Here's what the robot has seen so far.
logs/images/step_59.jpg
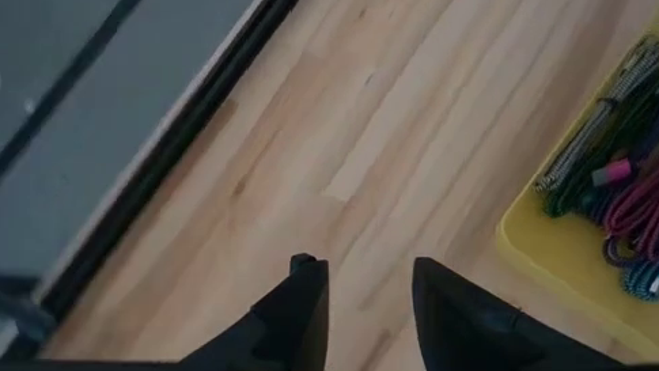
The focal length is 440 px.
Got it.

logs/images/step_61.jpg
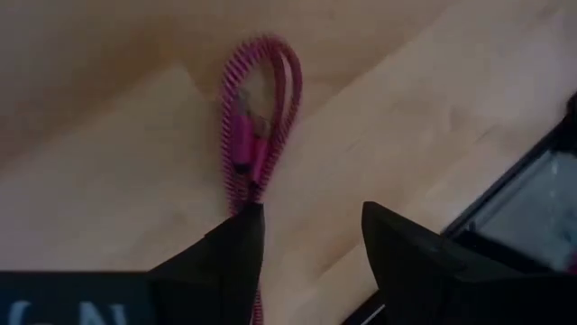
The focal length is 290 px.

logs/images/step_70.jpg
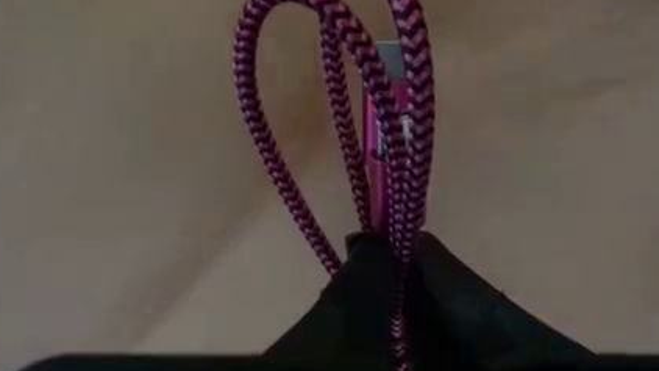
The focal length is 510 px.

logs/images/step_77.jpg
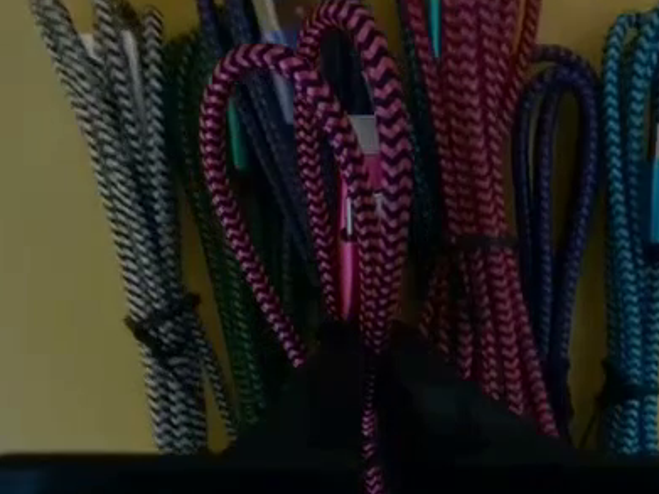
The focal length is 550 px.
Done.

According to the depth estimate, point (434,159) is 0.4 ft from the camera.
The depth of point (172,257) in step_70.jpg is 0.5 ft.
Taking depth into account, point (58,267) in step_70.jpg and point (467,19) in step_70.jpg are 0.4 ft apart.
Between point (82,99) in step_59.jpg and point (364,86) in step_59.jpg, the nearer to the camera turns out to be point (364,86) in step_59.jpg.
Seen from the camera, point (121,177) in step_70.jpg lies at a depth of 0.4 ft.
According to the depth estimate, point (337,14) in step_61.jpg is 0.4 ft from the camera.
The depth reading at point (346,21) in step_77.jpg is 0.3 ft.
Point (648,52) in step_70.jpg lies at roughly 0.4 ft from the camera.
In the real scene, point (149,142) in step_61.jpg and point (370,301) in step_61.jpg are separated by 0.6 ft, point to point.
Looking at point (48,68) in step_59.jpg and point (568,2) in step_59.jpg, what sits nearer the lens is point (568,2) in step_59.jpg.
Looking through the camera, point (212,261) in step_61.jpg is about 0.2 ft away.
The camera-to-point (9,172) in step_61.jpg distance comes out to 0.3 ft.
